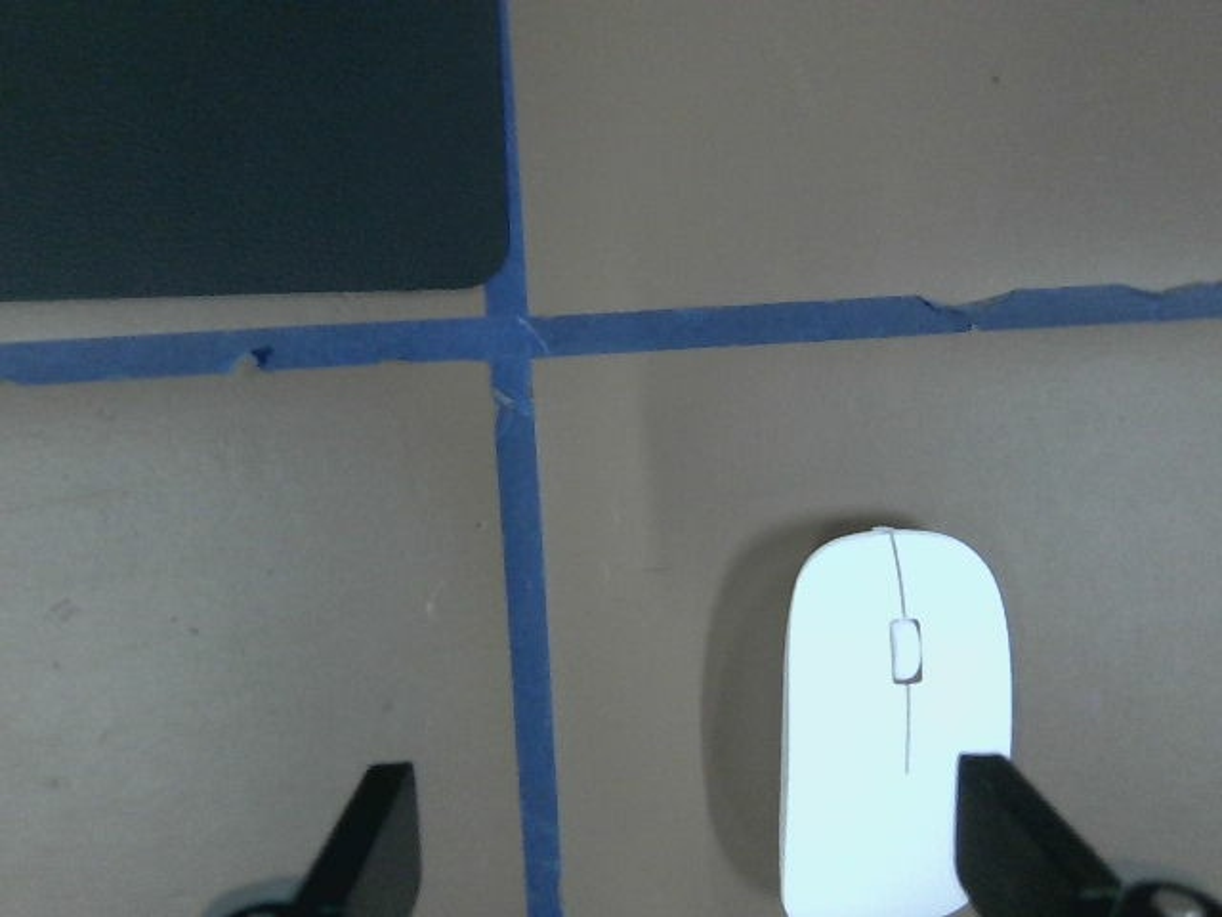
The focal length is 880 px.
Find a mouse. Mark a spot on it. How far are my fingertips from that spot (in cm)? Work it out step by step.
Where the fingertips would meet: pixel (682, 784), depth ≈ 16.0 cm
Mouse: pixel (898, 639), depth ≈ 21.3 cm
Ahead = object depth − fingertip depth = 21.3 − 16.0 = 5.3 cm
Right of the fingertips ≈ 5.6 cm
Down from the fingertips ≈ -1.5 cm
Distance = √(ahead² + right² + down²) = √(5.3² + 5.6² + (-1.5)²) = 7.9 cm
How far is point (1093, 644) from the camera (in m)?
0.241
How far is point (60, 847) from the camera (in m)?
0.224
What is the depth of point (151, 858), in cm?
22.7
